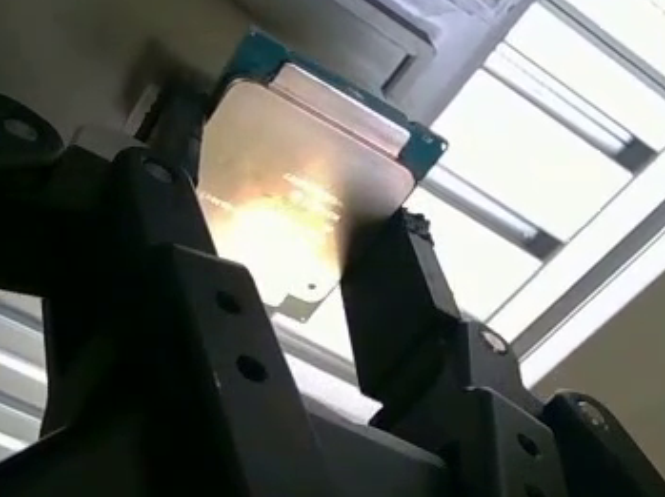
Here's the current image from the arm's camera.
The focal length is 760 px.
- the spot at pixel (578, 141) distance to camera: 23 cm
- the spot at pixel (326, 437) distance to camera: 9 cm
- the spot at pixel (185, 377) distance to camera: 8 cm
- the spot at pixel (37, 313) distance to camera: 25 cm
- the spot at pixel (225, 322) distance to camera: 8 cm
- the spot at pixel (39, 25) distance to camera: 19 cm
